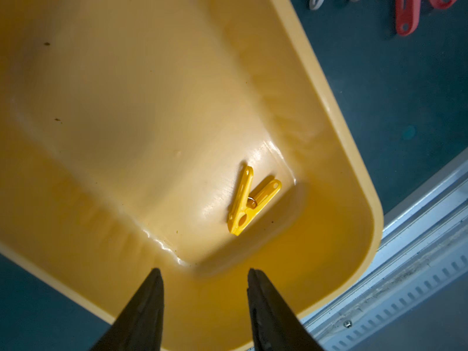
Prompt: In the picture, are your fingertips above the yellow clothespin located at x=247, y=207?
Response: No.

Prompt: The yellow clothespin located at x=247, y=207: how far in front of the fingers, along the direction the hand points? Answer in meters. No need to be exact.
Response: 0.07 meters forward.

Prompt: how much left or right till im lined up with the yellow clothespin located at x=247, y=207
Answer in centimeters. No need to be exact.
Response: Something like 3 centimeters to the right.

